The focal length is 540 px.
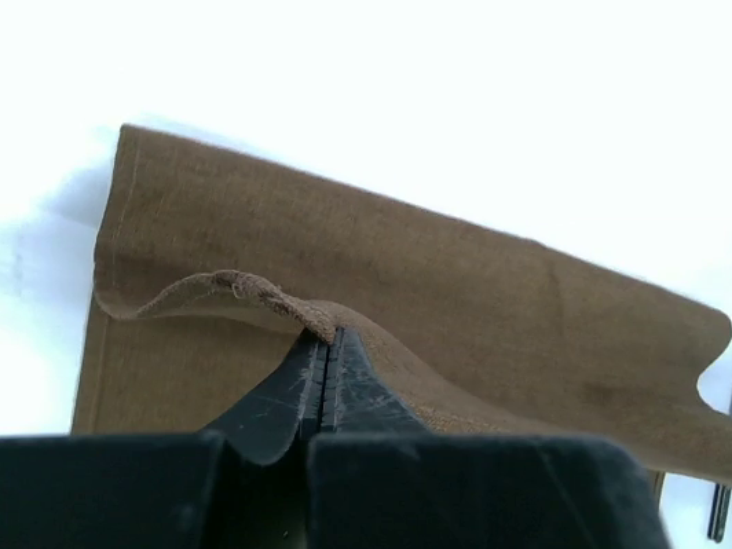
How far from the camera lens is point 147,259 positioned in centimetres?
24.9

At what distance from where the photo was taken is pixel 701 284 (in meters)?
0.474

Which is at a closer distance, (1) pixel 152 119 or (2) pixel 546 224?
(1) pixel 152 119

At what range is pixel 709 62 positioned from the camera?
1.453ft

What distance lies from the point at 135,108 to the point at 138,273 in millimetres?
79

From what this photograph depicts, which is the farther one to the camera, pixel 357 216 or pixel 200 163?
pixel 357 216

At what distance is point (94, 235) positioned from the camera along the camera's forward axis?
9.89 inches

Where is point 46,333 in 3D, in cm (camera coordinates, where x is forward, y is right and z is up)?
(24.7, -15.0, -2.8)

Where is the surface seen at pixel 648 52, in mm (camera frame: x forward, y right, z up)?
(409, 214, 167)

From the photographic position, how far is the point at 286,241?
27.6 centimetres

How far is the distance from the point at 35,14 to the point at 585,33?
337 millimetres

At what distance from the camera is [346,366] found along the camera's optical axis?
0.109 meters

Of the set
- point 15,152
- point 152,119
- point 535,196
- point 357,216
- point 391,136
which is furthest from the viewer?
point 535,196

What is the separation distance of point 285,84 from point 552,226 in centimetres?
21.2

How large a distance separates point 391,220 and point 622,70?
0.765 ft

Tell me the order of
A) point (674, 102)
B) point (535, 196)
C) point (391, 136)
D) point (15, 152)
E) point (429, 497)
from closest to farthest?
1. point (429, 497)
2. point (15, 152)
3. point (391, 136)
4. point (535, 196)
5. point (674, 102)

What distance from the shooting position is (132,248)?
0.814 feet

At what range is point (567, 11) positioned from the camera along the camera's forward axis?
1.208 feet

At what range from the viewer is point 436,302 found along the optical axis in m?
0.315

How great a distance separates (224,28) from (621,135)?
29.6 centimetres

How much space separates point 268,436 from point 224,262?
0.198 metres

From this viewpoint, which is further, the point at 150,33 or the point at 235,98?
the point at 235,98

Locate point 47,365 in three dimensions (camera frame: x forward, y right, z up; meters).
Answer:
(0.248, -0.151, -0.043)
